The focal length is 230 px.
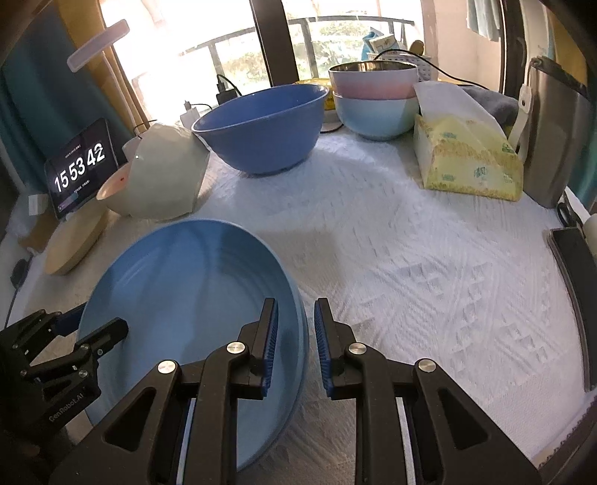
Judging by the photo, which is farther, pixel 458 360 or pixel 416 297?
pixel 416 297

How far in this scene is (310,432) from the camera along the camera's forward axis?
0.09m

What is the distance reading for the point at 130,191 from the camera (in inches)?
6.87

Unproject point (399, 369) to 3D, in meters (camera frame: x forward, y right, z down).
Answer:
(0.069, 0.038, 0.046)

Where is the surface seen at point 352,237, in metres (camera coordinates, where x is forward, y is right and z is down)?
(0.179, 0.045, -0.005)

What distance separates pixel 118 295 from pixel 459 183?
0.33 metres

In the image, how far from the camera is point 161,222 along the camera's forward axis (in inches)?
10.02

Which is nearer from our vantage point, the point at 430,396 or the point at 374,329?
the point at 430,396

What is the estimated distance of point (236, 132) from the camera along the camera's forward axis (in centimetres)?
18.6

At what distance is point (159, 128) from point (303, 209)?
168mm

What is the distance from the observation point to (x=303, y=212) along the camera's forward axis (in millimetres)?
210

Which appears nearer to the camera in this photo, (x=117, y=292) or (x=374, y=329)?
(x=374, y=329)

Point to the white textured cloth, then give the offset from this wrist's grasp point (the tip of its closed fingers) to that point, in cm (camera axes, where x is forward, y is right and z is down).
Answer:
(410, 261), offset (2.2, 8.3, -2.4)

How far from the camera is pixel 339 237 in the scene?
18.2 cm

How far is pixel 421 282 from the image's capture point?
0.14 m

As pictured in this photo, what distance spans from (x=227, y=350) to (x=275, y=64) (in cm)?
56.5

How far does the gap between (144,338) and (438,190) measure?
29.5 cm

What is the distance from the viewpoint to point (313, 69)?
1510 mm
